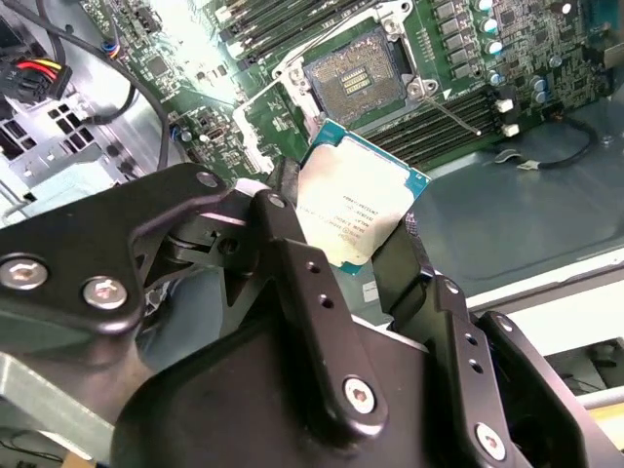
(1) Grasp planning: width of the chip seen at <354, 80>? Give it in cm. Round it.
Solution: 6 cm
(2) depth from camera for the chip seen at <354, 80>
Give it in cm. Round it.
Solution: 27 cm
